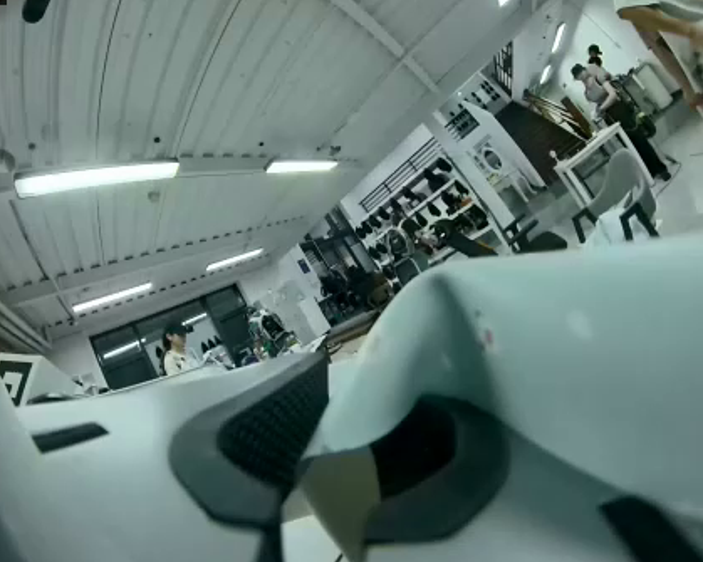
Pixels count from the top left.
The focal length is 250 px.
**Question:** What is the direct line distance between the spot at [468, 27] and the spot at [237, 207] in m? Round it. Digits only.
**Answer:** 4.3

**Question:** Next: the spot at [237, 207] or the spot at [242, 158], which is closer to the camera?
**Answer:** spot at [242, 158]

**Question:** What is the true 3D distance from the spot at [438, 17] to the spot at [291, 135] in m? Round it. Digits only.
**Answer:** 2.3

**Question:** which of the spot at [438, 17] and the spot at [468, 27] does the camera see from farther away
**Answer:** spot at [468, 27]

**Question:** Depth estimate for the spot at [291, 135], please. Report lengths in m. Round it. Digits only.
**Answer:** 2.7

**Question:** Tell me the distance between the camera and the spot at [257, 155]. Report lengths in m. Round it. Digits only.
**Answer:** 2.7

